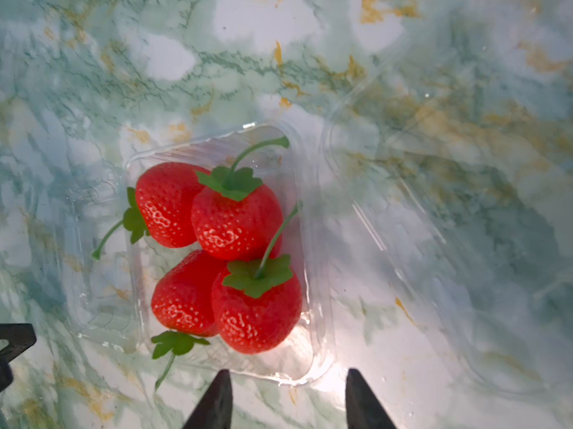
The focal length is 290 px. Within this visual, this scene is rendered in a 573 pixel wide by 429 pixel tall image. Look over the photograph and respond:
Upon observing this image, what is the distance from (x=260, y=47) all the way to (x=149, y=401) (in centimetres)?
21.3

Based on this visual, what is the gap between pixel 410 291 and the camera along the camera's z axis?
0.121 m

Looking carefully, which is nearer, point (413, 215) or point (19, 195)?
point (413, 215)

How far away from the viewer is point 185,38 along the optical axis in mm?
160

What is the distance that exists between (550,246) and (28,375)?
40.0 centimetres

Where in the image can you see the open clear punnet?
(318,357)

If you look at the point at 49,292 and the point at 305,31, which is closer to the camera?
the point at 305,31

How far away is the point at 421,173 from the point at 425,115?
0.021 m

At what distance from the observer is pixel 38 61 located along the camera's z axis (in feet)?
0.718

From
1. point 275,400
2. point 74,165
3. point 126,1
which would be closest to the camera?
point 275,400

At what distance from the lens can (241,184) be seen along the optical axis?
12.1 centimetres

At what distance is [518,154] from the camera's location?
10.5cm

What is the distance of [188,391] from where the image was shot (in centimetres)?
17.2

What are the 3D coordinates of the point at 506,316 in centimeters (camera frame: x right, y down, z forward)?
(8.3, 3.6, 10.9)

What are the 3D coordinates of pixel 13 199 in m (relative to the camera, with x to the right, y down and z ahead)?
(-0.244, -0.012, 0.250)

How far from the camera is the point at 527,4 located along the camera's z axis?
0.337 feet

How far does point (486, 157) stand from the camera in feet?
0.358

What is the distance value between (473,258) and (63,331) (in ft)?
0.960
